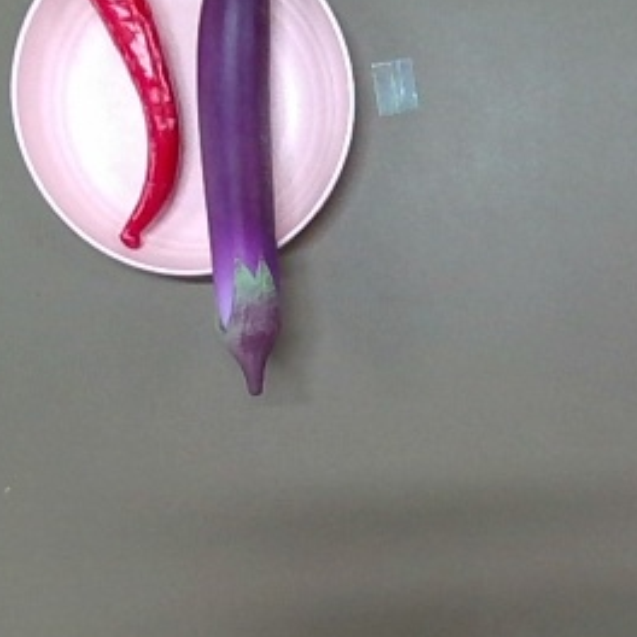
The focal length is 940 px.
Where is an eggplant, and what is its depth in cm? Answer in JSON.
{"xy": [232, 13], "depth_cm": 50.6}
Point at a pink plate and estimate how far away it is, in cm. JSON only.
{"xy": [78, 117], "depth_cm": 55.3}
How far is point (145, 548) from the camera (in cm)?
59.8
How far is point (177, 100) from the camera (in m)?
0.55
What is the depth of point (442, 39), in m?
0.55
